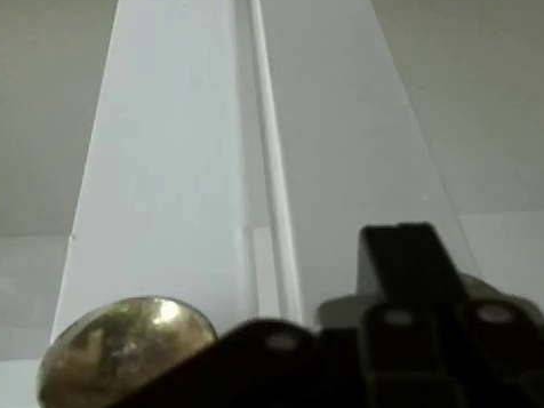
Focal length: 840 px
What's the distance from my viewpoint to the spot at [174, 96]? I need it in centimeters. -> 30.3cm
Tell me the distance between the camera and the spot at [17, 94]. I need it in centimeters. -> 66.1cm
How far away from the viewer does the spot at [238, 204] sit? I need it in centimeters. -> 24.9cm
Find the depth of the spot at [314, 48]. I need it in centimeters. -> 31.7cm
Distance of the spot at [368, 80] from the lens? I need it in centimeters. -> 29.9cm
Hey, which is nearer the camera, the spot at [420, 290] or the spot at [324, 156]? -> The spot at [420, 290]
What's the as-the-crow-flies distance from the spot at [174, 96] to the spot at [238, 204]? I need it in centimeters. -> 7.1cm
